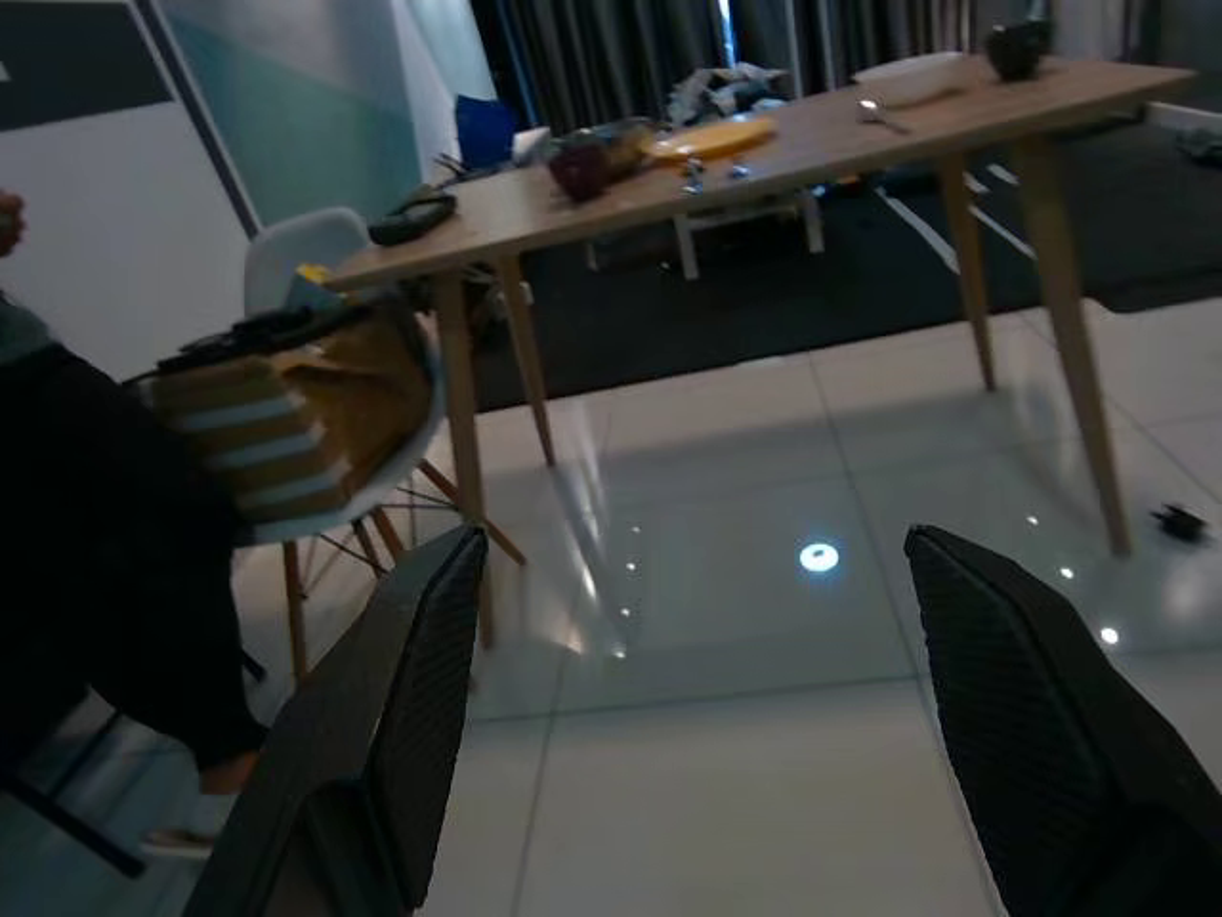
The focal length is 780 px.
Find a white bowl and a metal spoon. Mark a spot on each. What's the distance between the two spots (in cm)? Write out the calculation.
White bowl: at (909, 81), depth ≈ 111.0 cm
Metal spoon: at (871, 113), depth ≈ 108.5 cm
Gap across the image ≈ 8.6 cm
Depth gap = 111.0 − 108.5 = 2.5 cm
Total distance = √(gap across the image² + depth gap²) = √(8.6² + 2.5²) = 9.0 cm
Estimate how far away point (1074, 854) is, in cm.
7.4
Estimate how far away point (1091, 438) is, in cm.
113.1
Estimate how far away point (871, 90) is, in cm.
114.6
